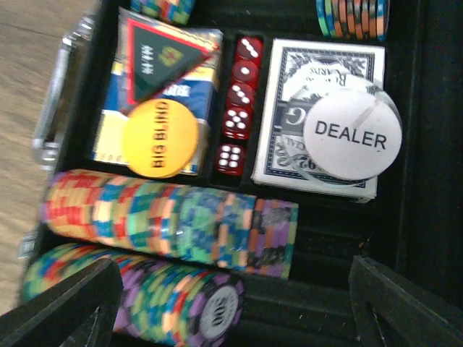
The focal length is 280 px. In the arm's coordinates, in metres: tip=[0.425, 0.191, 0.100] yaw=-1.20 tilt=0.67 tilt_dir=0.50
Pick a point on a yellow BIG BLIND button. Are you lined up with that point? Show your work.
Yellow BIG BLIND button: pixel (160, 135)
Where the gripper would land if it went straight down: (243, 264)
Gap right in the image ≈ -0.048 m
Gap up in the image ≈ 0.069 m
Image right, in the arm's axes = (cos(yaw), sin(yaw)) = (cos(-1.20), sin(-1.20)) = (0.362, -0.932)
Image up, in the arm's axes = (-sin(yaw), cos(yaw)) = (0.932, 0.362)
Move = gap right × image right + gap up × image up = -0.048 × (0.362, -0.932) + 0.069 × (0.932, 0.362) = (0.047, 0.070) m
Target = tip + move = (0.425, 0.191) + (0.047, 0.070) = (0.472, 0.261) m
Length of the move = √(0.047² + 0.070²) = 0.084 m
Lined up (within 0.02 m)? 0.084 ≥ 0.02, so no
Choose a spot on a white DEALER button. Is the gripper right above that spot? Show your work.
White DEALER button: pixel (352, 131)
Where the gripper would land if it went straight down: (243, 264)
Gap right in the image ≈ 0.055 m
Gap up in the image ≈ 0.064 m
Image right, in the arm's axes = (cos(yaw), sin(yaw)) = (cos(-1.20), sin(-1.20)) = (0.362, -0.932)
Image up, in the arm's axes = (-sin(yaw), cos(yaw)) = (0.932, 0.362)
Move = gap right × image right + gap up × image up = 0.055 × (0.362, -0.932) + 0.064 × (0.932, 0.362) = (0.080, -0.028) m
Target = tip + move = (0.425, 0.191) + (0.080, -0.028) = (0.505, 0.163) m
Length of the move = √(0.080² + (-0.028)²) = 0.085 m
Lined up (within 0.02 m)? 0.085 ≥ 0.02, so no
